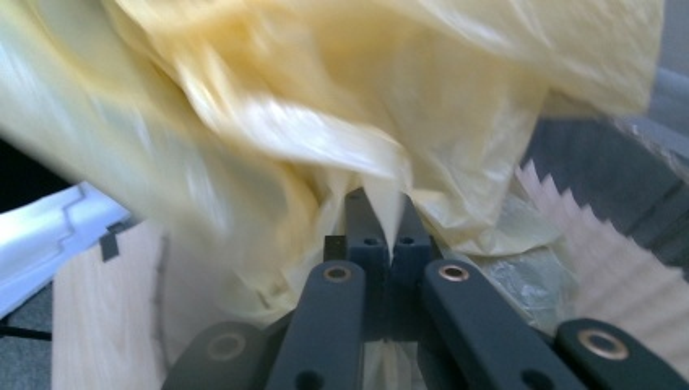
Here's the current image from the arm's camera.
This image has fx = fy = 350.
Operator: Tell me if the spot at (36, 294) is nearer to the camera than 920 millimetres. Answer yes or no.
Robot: No.
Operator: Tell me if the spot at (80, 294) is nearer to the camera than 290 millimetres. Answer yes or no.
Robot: No.
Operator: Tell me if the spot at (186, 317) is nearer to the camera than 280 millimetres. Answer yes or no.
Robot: No.
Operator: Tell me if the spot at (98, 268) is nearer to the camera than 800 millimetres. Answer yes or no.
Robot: Yes.
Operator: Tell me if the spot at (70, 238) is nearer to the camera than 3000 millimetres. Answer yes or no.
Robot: Yes.
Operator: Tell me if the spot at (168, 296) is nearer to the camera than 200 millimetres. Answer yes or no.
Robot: No.
